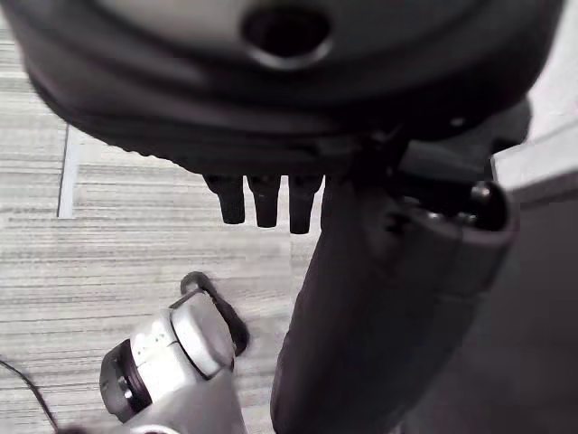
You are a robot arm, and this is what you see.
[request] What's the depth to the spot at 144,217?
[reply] 60 centimetres
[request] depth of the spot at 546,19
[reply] 5 centimetres
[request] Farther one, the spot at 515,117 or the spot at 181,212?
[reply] the spot at 181,212
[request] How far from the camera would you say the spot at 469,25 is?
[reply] 3 centimetres
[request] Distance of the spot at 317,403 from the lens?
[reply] 14 centimetres
